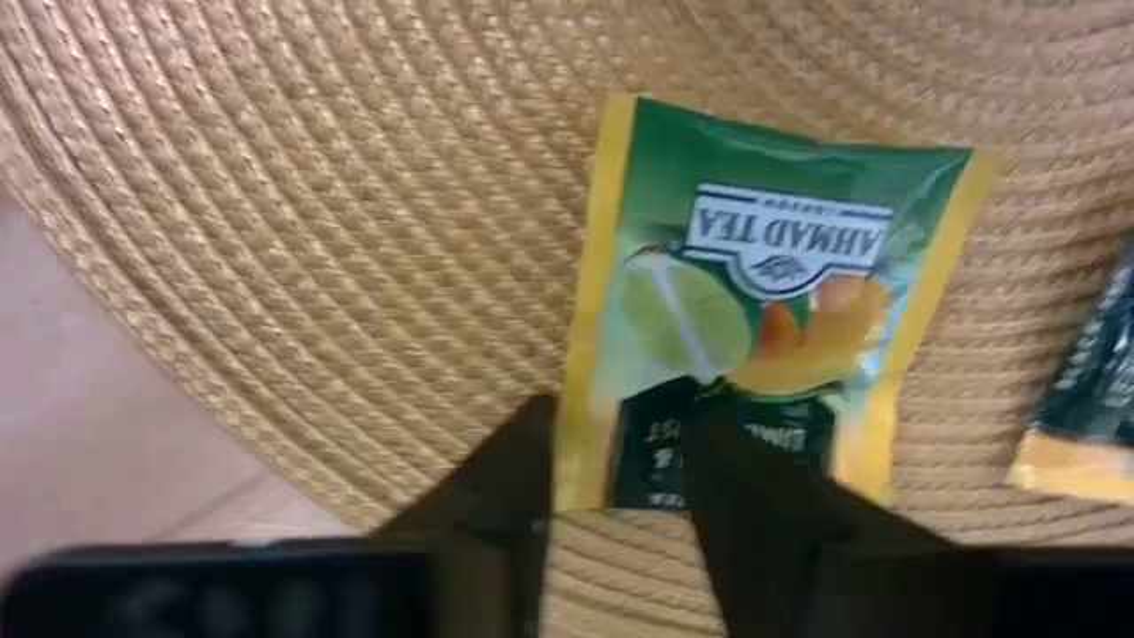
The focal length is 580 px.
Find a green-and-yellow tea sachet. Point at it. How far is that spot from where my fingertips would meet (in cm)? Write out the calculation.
Where the fingertips would meet: at (625, 424), depth ≈ 11.0 cm
Green-and-yellow tea sachet: at (773, 238), depth ≈ 9.0 cm
Ahead = object depth - fingertip depth = 9.0 - 11.0 = -2.0 cm
Right of the fingertips ≈ 2.1 cm
Down from the fingertips ≈ -3.2 cm
Total distance = √(ahead² + right² + down²) = √((-2.0)² + 2.1² + (-3.2)²) = 4.3 cm
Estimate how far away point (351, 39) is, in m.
0.086
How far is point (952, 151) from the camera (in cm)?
9.4
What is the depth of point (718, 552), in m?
0.086
